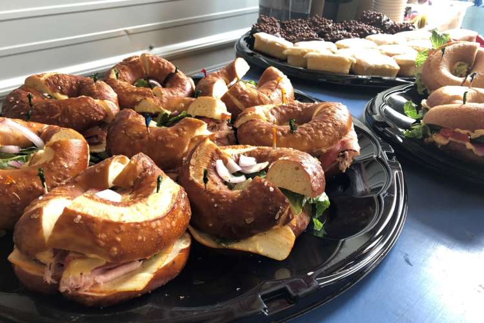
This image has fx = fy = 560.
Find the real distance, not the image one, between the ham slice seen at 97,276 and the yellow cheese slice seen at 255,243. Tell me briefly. Just about 123 mm.
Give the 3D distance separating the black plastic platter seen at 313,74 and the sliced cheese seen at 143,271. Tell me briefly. About 547 mm.
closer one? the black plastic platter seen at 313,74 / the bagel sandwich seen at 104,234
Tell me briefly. the bagel sandwich
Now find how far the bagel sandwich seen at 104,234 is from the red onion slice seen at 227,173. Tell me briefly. ~123 mm
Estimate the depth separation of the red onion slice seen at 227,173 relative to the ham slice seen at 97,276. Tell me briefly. Just about 74 mm.
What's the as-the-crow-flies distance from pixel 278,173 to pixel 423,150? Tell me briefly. About 231 mm.
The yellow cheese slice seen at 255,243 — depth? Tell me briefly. Looks like 438 mm.
